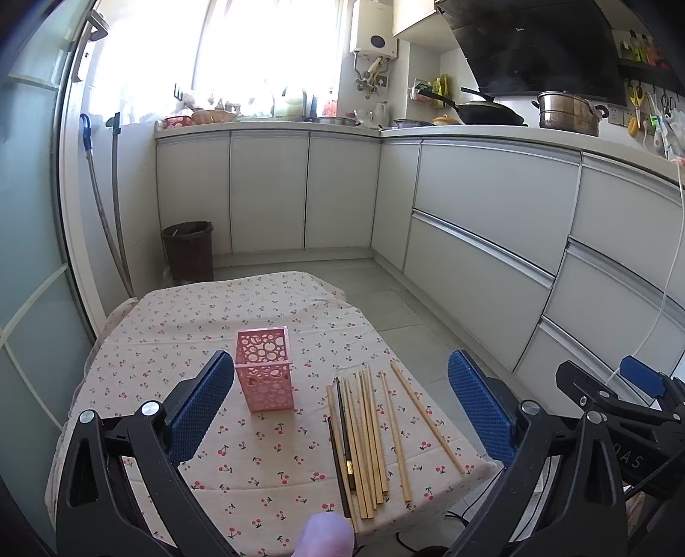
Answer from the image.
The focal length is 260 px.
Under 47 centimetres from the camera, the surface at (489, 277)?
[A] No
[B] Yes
[A] No
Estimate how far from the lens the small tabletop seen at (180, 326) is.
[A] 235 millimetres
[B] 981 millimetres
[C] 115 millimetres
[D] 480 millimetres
[D] 480 millimetres
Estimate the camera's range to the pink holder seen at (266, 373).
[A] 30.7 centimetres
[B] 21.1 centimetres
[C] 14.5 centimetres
[A] 30.7 centimetres
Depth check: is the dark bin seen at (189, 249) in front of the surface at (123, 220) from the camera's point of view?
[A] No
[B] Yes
[A] No
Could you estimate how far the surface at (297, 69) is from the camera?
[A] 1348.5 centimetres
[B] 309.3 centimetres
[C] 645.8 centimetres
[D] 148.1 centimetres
[D] 148.1 centimetres
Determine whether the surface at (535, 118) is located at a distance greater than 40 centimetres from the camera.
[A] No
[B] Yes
[B] Yes
